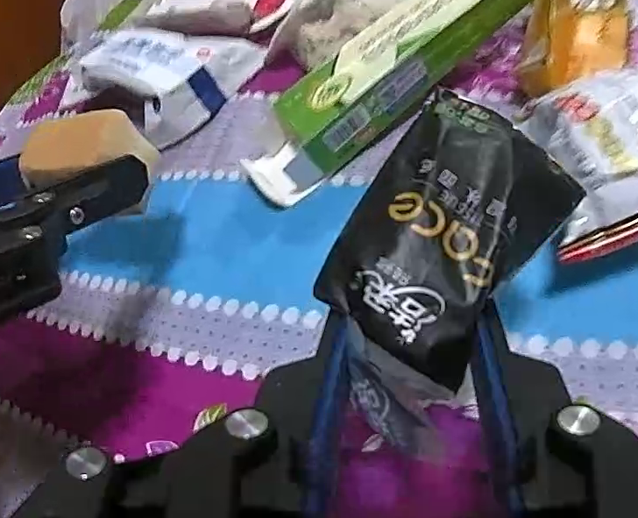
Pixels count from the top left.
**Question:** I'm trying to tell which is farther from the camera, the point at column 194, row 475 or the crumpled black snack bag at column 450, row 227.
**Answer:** crumpled black snack bag at column 450, row 227

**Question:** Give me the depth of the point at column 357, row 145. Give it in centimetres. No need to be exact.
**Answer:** 23

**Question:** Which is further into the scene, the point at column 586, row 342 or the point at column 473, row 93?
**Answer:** point at column 473, row 93

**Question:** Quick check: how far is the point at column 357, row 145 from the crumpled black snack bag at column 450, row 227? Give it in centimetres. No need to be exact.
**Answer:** 12

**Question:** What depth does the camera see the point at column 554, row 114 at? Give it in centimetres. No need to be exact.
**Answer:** 16

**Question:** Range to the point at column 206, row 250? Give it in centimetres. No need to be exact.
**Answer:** 23

